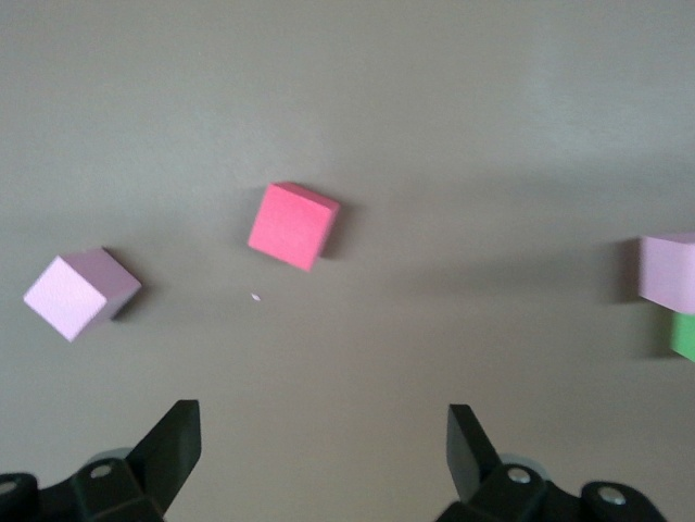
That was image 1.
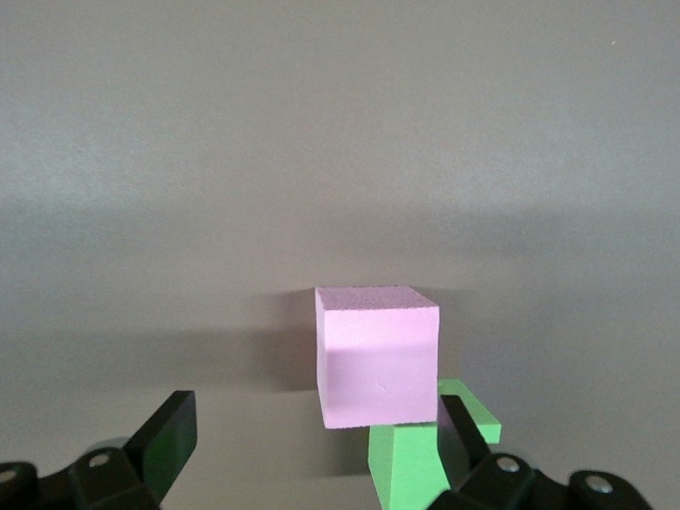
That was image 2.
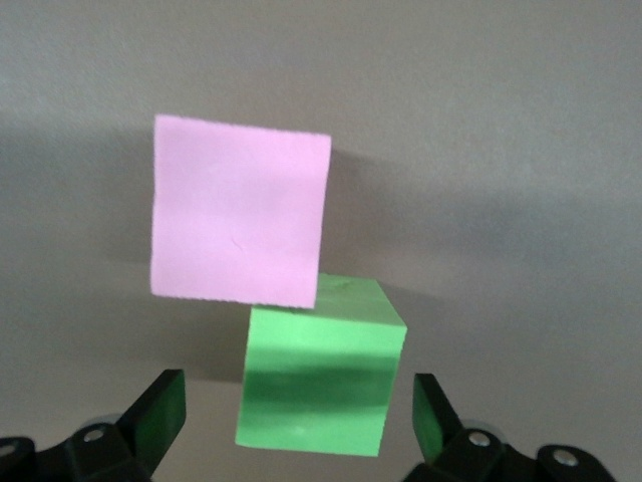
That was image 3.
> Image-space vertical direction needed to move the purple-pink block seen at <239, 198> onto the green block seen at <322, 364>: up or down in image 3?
down
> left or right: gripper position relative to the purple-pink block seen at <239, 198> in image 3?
right
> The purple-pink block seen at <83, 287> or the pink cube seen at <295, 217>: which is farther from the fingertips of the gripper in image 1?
the purple-pink block
